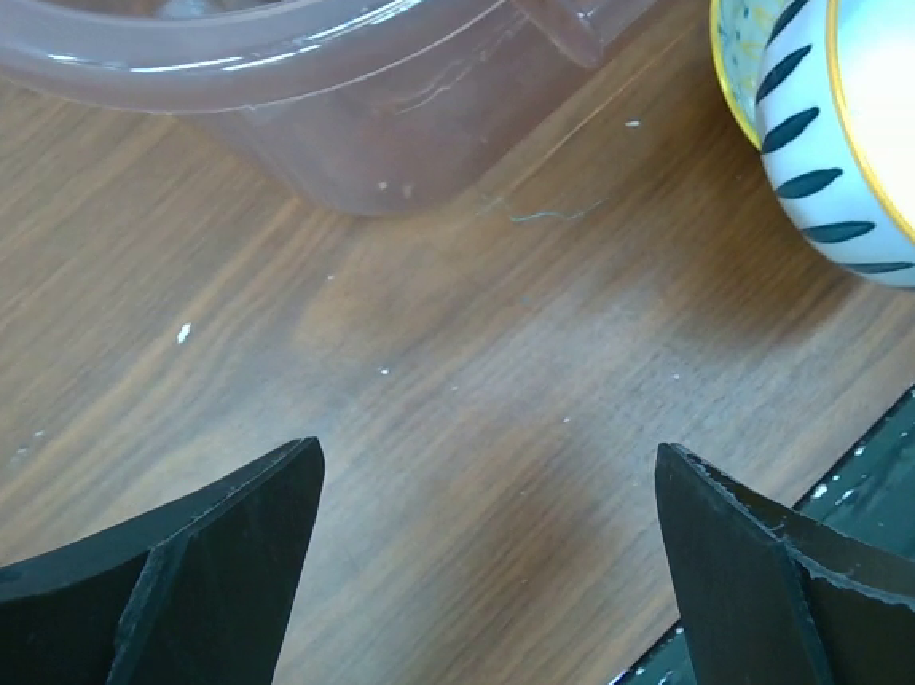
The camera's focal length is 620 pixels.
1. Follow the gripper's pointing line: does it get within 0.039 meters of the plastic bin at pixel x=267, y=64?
No
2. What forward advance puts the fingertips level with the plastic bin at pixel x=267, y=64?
3.1 centimeters
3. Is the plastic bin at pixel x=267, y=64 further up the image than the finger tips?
Yes
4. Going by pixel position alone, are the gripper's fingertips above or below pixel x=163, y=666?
Above
